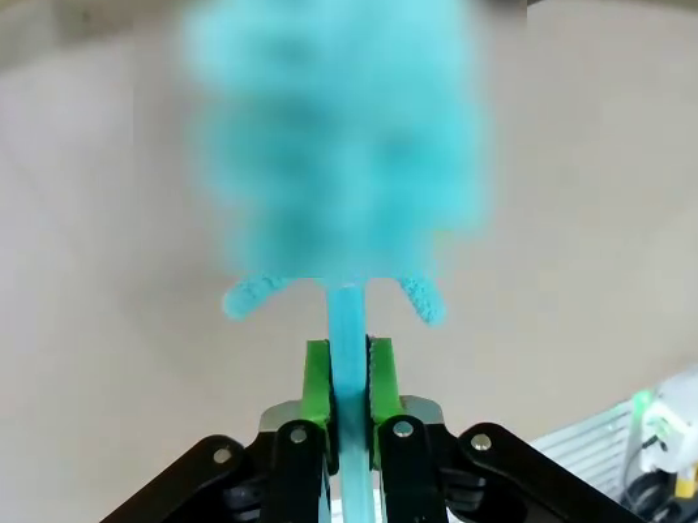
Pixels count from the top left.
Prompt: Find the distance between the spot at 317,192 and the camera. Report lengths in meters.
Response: Approximately 0.100 meters.

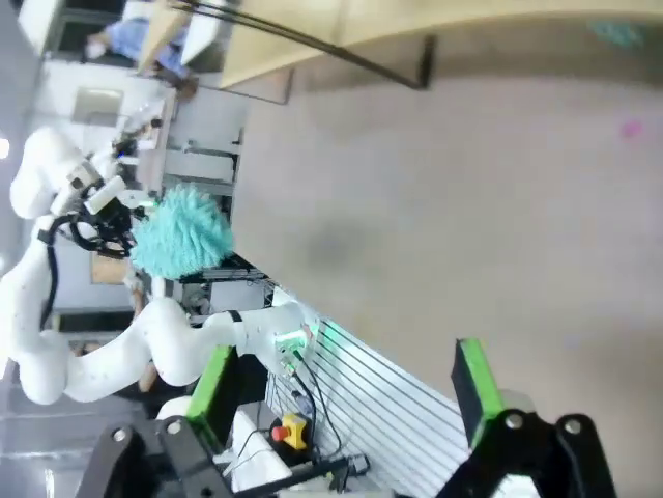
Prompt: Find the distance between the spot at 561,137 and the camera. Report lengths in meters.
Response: Approximately 0.333 meters.

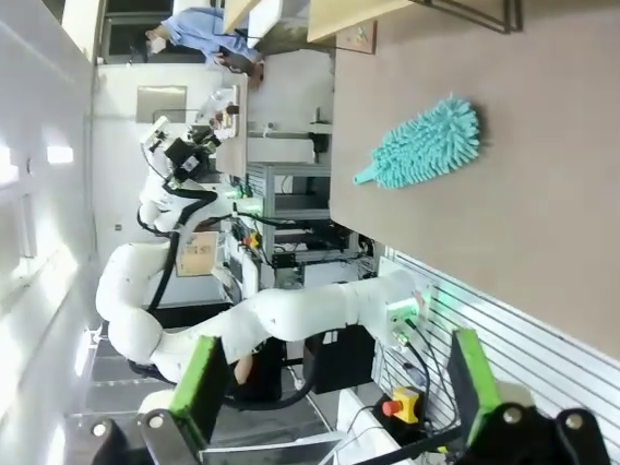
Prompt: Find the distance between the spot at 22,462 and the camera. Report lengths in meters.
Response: Approximately 1.857 meters.

